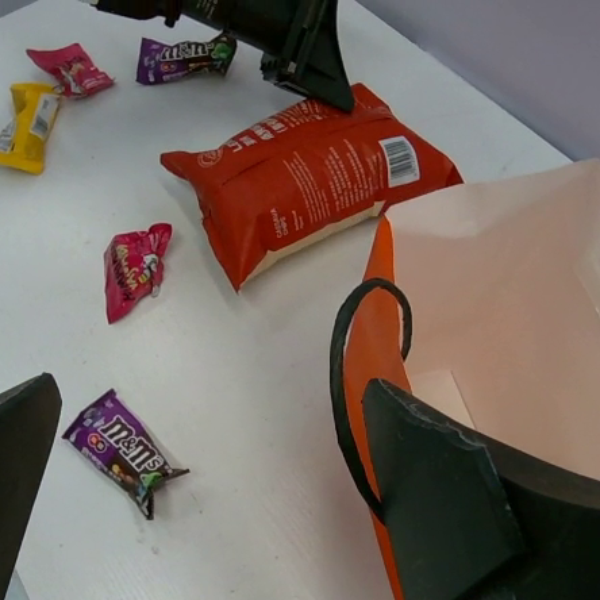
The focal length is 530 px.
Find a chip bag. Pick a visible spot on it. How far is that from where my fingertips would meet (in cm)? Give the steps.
Where the fingertips would meet: at (210, 391), depth ≈ 14.9 cm
Chip bag: at (315, 169), depth ≈ 49.4 cm
Forward = object depth − fingertip depth = 49.4 − 14.9 = 34.5 cm
Right of the fingertips ≈ 8.3 cm
Down from the fingertips ≈ -16.8 cm
Total distance = √(forward² + right² + down²) = √(34.5² + 8.3² + (-16.8)²) = 39.3 cm
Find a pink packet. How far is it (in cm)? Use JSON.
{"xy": [68, 64], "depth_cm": 70.1}
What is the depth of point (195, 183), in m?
0.528
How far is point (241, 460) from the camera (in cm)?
46.7
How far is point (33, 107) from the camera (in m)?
0.650
